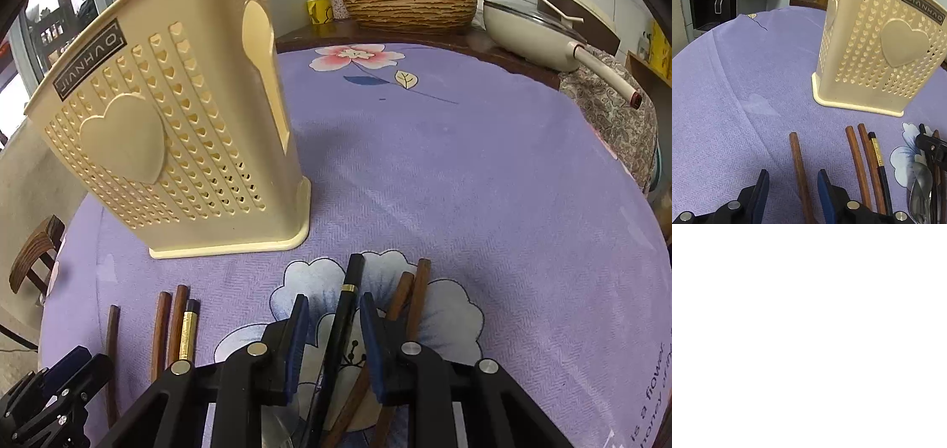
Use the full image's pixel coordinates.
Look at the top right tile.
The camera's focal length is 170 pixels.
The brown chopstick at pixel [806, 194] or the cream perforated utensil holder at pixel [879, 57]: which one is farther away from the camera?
The more distant is the cream perforated utensil holder.
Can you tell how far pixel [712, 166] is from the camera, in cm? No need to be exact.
Roughly 12 cm.
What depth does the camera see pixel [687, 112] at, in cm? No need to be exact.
Approximately 15 cm.
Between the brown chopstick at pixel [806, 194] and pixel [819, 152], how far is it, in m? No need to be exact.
It's about 0.04 m.
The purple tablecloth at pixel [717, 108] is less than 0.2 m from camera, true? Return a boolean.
true
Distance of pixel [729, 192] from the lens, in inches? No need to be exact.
Somewhere near 4 in.
